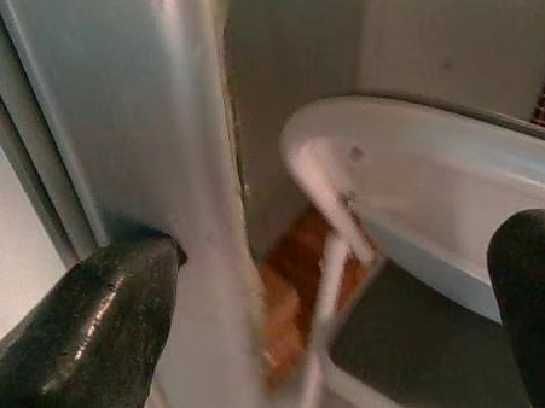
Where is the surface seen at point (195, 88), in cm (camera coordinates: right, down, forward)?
(-1.4, -2.1, 9.0)

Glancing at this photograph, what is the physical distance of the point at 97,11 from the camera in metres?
0.08

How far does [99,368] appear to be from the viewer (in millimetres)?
66

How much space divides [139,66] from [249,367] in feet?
0.34

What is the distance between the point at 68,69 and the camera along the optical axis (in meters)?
0.09

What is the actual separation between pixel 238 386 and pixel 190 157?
0.09 meters

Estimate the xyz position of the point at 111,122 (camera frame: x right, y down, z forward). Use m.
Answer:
(-0.029, -0.015, 0.091)

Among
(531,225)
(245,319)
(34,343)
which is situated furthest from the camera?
(245,319)

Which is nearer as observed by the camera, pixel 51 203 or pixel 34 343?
pixel 34 343

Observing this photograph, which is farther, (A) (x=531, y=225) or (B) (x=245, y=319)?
(B) (x=245, y=319)

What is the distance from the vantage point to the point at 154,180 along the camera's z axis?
99mm

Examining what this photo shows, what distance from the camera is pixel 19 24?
0.08 metres

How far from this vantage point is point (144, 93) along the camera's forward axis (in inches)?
3.48

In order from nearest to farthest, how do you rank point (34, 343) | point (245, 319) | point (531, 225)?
point (34, 343) → point (531, 225) → point (245, 319)

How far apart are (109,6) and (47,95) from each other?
0.79 inches

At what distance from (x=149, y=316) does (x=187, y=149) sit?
0.03 metres

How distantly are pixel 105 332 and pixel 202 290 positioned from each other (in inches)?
2.08

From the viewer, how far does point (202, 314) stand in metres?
0.13

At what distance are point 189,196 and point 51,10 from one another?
0.04m

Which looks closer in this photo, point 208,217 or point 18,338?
point 18,338

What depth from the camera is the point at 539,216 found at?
0.09m

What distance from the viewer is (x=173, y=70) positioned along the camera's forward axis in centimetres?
8.7

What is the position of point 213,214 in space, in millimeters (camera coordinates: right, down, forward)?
(-13, 2, 106)
